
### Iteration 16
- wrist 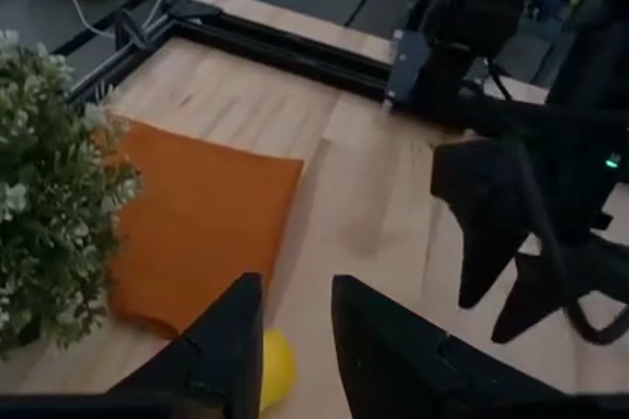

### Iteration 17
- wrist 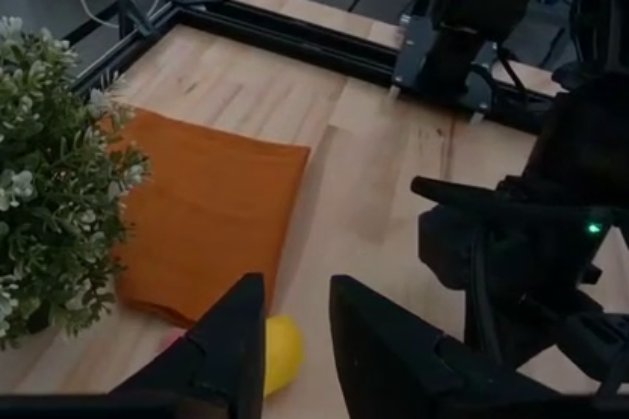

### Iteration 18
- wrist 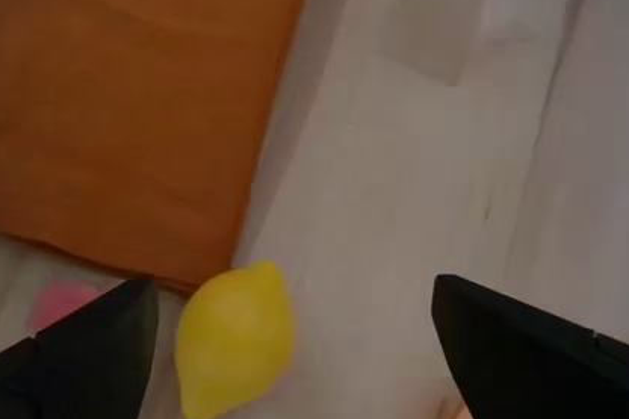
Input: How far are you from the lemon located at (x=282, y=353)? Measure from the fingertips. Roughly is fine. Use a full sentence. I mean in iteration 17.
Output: Distance from the claw tips to the lemon located at (x=282, y=353) is estimated at 9 in.
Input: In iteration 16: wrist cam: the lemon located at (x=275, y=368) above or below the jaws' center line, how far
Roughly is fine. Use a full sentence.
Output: Viewed through the wrist-mounted camera, the lemon located at (x=275, y=368) is displaced vertically from the gripper's boresight by 6 in down.
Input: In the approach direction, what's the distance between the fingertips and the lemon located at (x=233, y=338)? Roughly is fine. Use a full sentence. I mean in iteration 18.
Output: The approach-axis offset between the TCP and the lemon located at (x=233, y=338) is 2 in.
